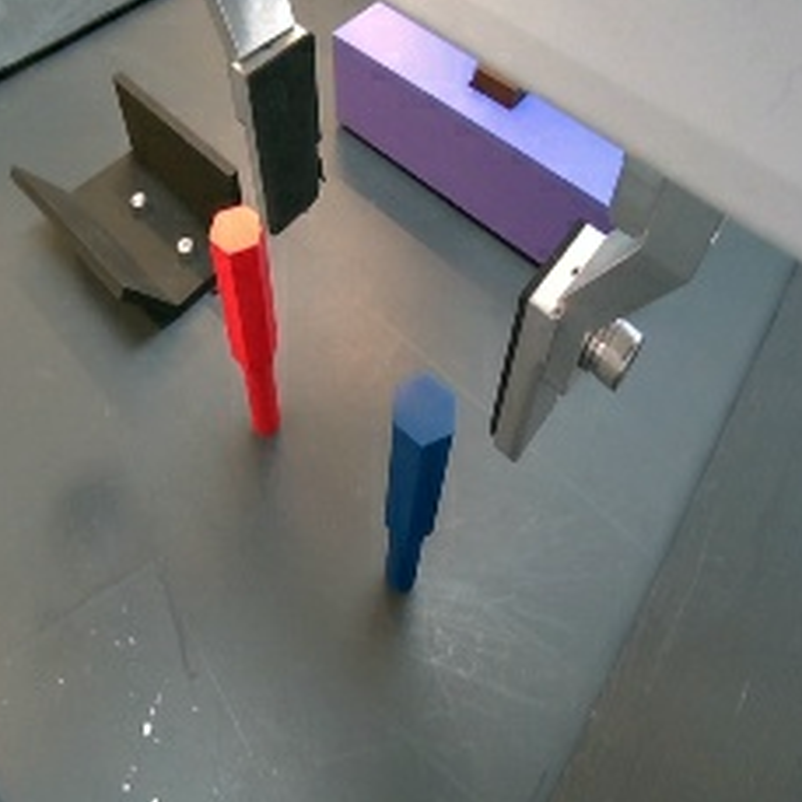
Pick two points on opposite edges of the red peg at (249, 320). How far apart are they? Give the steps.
Real span: about 2.2 cm
Endpoints: (225, 324), (274, 317)
Span in pixels = sqrt((274 - 225)^2 + (324 - 317)^2) = 49 px
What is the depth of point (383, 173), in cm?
39.7
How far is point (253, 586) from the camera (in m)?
0.258
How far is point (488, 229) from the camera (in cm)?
37.2
